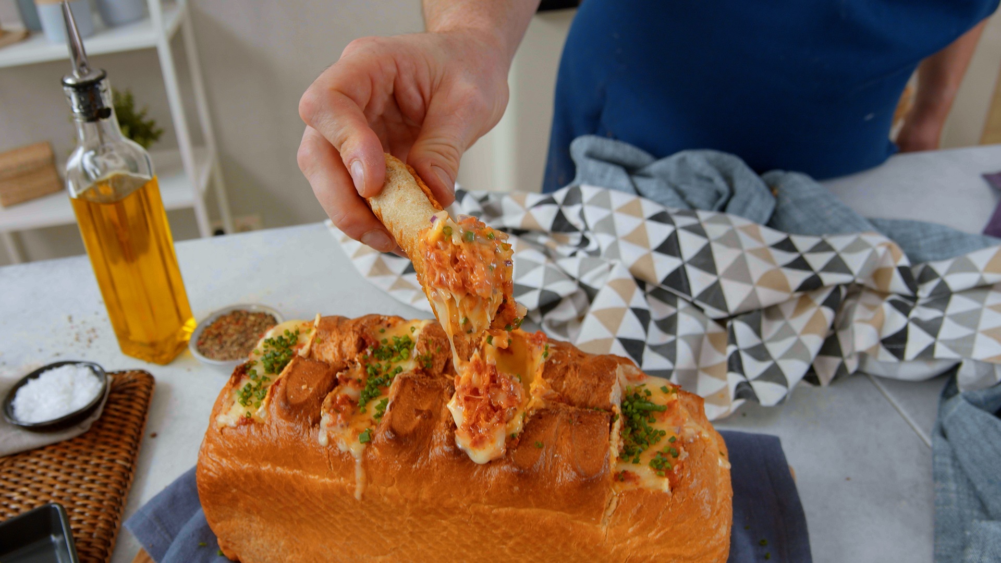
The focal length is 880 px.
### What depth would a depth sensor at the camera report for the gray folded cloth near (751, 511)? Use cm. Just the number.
53.3

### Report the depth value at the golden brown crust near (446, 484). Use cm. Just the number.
46.9

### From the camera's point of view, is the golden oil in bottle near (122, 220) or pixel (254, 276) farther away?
pixel (254, 276)

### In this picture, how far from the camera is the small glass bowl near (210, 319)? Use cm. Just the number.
66.2

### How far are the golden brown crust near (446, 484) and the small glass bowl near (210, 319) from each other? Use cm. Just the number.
28.2

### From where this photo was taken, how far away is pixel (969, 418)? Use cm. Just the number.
57.7

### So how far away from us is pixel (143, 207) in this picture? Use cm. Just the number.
60.2

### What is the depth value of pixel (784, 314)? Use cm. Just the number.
66.1

